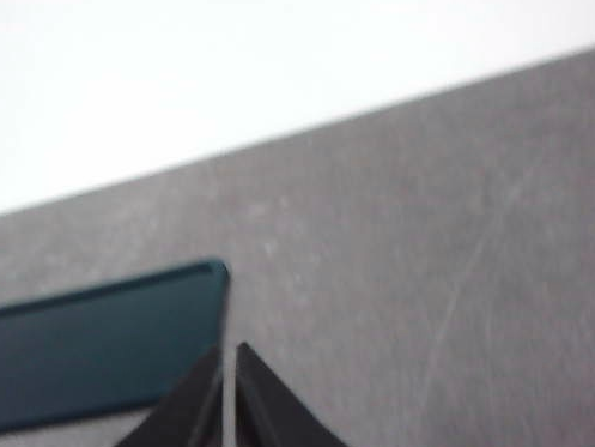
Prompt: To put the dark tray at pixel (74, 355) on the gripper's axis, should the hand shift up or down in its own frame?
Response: It's down in the gripper's frame.

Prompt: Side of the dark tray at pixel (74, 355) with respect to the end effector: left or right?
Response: The answer is left.

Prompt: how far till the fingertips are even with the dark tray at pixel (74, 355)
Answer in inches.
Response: Around 10.7 in to go.

